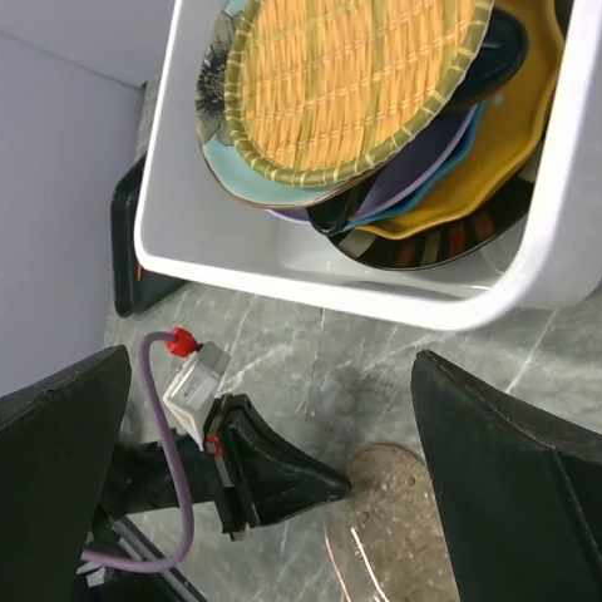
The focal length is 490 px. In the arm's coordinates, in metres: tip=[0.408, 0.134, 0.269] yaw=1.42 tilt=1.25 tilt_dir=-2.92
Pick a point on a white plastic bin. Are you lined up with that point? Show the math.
White plastic bin: pixel (197, 235)
Spot straight below the gripper: (572, 384)
Error right in the image ≈ -0.256 m
Error up in the image ≈ 0.137 m
Image right, in the arm's axes = (cos(yaw), sin(yaw)) = (cos(1.42), sin(1.42)) = (0.150, 0.989)
Image up, in the arm's axes = (-sin(yaw), cos(yaw)) = (-0.989, 0.150)
Move = error right × image right + error up × image up = -0.256 × (0.150, 0.989) + 0.137 × (-0.989, 0.150) = (-0.174, -0.233) m
New position = tip + move = (0.408, 0.134) + (-0.174, -0.233) = (0.234, -0.099) m
Distance to move = √((-0.174)² + (-0.233)²) = 0.291 m
Lined up (within 0.02 m)? 0.291 ≥ 0.02, so no
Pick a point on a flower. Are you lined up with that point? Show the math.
Flower: pixel (212, 124)
Spot straight below the gripper: (572, 384)
Error right in the image ≈ -0.160 m
Error up in the image ≈ 0.184 m
Image right, in the arm's axes = (cos(yaw), sin(yaw)) = (cos(1.42), sin(1.42)) = (0.150, 0.989)
Image up, in the arm's axes = (-sin(yaw), cos(yaw)) = (-0.989, 0.150)
Move = error right × image right + error up × image up = -0.160 × (0.150, 0.989) + 0.184 × (-0.989, 0.150) = (-0.206, -0.131) m
New position = tip + move = (0.408, 0.134) + (-0.206, -0.131) = (0.202, 0.003) m
Distance to move = √((-0.206)² + (-0.131)²) = 0.244 m
Lined up (within 0.02 m)? 0.244 ≥ 0.02, so no
